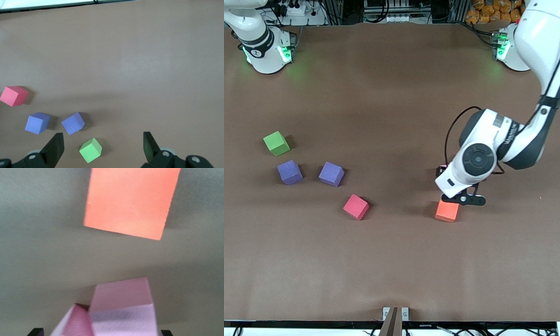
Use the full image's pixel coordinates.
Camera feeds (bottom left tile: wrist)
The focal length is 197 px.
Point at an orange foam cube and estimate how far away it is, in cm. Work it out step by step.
Position in the image: (131, 191)
Endpoints: (89, 183), (171, 200)
Size in pixels = √((171 − 89)² + (200 − 183)²) = 84 px
Real size ≈ 6.2 cm
Depth = focal length × real size ÷ size in pixels = 197 × 6.2 ÷ 84 = 14.5 cm
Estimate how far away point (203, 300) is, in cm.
23.5
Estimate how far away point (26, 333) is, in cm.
26.9
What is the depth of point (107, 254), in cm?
22.3
